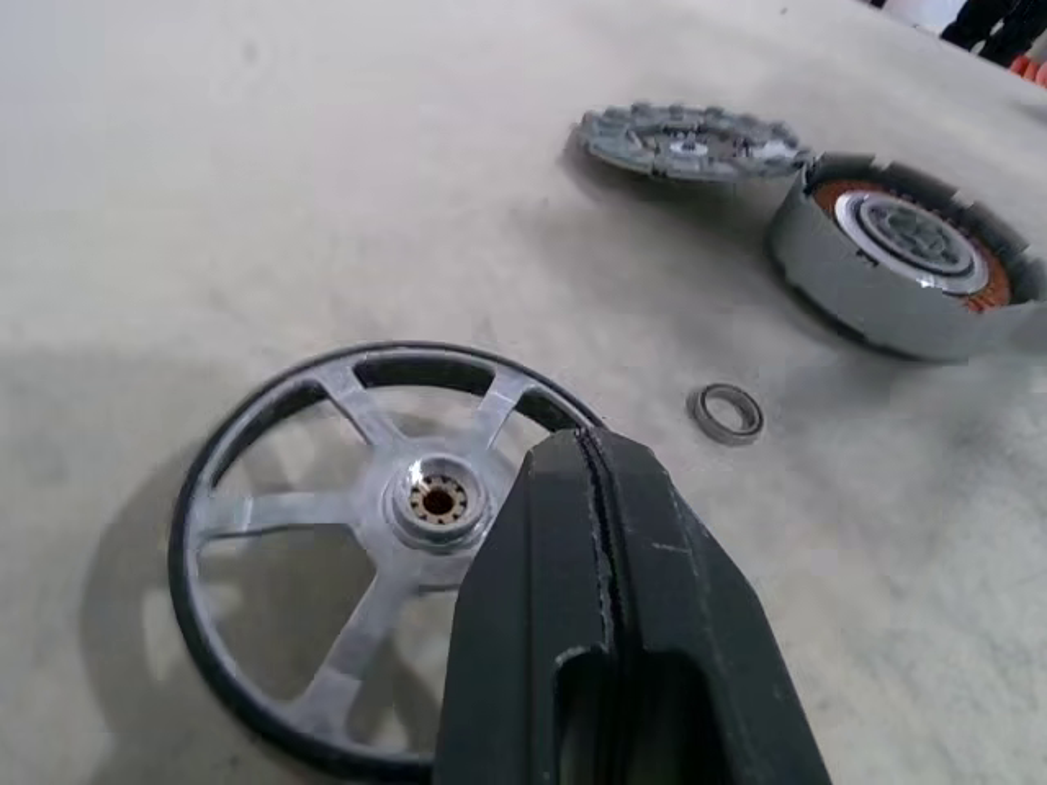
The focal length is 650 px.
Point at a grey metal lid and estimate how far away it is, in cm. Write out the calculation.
Pixel: (678, 143)
Edges: (579, 138), (806, 149)
Apparent size = sqrt((806 - 579)^2 + (149 - 138)^2) = 227 px
True size: about 8.8 cm
Distance from the camera = focal length * true size / apparent size = 650 * 8.8 / 227 = 25.2 cm
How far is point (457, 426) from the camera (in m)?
0.15
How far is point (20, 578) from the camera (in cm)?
10.8
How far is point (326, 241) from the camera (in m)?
0.19
